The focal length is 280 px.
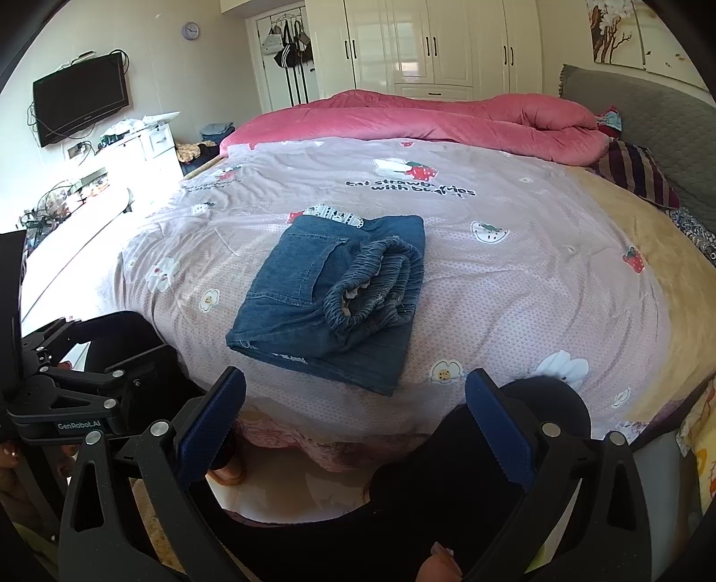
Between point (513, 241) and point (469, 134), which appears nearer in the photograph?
point (513, 241)

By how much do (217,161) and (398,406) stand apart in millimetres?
1219

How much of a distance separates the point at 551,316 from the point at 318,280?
0.25 m

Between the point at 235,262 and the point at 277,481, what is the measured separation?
54.1 cm

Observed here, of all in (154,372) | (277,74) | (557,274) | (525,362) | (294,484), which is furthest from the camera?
(277,74)

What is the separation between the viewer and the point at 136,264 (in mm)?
415

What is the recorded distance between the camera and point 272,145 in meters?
0.87

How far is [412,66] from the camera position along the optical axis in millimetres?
1985

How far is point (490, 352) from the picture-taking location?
0.25m

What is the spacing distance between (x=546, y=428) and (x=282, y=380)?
284 millimetres

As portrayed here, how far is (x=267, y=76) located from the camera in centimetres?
263.7

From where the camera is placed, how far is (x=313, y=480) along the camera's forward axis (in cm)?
54.8

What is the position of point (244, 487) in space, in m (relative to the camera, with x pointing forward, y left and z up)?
(0.532, 0.284, -0.494)

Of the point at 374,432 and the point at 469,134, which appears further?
the point at 469,134

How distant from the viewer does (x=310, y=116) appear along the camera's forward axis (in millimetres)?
901

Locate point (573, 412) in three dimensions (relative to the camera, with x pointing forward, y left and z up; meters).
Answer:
(0.179, -0.205, -0.111)

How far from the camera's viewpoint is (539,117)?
0.76 meters
